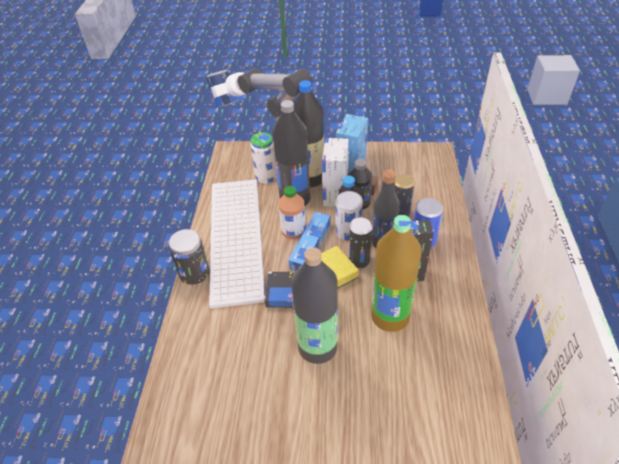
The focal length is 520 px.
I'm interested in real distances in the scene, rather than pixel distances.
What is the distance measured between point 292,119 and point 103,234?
165.0 centimetres

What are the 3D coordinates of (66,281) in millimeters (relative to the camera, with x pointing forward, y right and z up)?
(2372, -1104, -224)

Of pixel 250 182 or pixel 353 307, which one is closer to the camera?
pixel 353 307

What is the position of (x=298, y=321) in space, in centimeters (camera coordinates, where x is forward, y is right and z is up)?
(102.8, -2.1, -17.8)

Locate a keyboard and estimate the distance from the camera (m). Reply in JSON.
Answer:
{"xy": [236, 245], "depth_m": 1.345}

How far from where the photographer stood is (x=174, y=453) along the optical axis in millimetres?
1000

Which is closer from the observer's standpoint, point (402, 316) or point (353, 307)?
point (402, 316)

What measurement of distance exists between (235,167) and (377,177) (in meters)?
0.435

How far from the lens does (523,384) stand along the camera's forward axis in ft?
3.747

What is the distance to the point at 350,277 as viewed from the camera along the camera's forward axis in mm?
1250

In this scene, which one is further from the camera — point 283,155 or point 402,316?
point 283,155

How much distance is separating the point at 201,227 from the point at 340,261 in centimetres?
40.4

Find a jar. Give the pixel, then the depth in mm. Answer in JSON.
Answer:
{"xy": [263, 157], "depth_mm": 1449}

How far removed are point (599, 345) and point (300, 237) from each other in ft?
2.481

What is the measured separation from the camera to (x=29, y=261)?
8.090ft

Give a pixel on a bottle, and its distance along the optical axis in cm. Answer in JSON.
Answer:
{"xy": [291, 153], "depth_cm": 130.6}

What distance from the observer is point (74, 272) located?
2407mm

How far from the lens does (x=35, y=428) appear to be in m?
1.902

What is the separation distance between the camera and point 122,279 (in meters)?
2.366

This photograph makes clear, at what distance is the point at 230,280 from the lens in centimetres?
126.4
